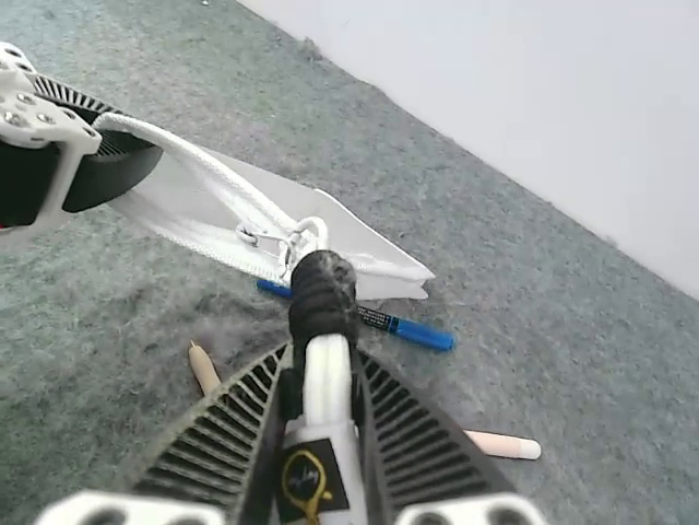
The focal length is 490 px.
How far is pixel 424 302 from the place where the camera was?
35.6 cm

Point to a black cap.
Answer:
[322,293]

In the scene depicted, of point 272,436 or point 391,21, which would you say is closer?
point 272,436

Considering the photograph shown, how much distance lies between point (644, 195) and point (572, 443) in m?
0.231

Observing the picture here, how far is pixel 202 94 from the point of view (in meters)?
0.464

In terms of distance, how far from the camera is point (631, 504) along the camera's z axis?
292mm

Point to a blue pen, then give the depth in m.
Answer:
(401, 326), 0.333 m

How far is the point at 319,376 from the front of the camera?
0.118 metres

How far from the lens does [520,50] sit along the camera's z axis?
1.383ft

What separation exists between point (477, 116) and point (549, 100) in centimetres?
6.9

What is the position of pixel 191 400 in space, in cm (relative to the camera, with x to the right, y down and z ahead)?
(-9.3, 7.7, 27.5)

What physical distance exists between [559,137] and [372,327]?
0.249 meters

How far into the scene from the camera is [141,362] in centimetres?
28.3

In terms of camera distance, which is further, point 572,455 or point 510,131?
point 510,131

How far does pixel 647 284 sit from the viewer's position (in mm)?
432

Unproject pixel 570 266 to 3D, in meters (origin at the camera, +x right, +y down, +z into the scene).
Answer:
(0.180, 0.003, 0.422)

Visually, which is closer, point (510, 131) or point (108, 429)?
point (108, 429)

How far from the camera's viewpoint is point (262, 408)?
103 mm

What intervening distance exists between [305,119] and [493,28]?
18.5 cm
